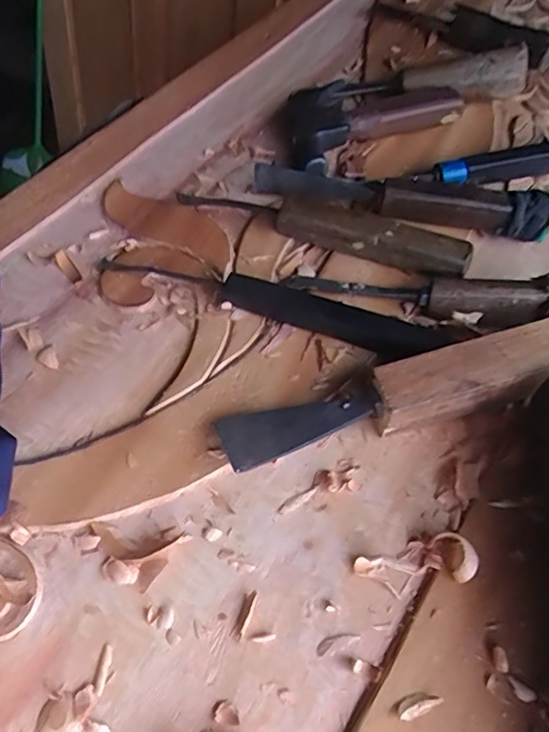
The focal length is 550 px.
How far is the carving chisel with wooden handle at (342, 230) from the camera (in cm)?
40.4
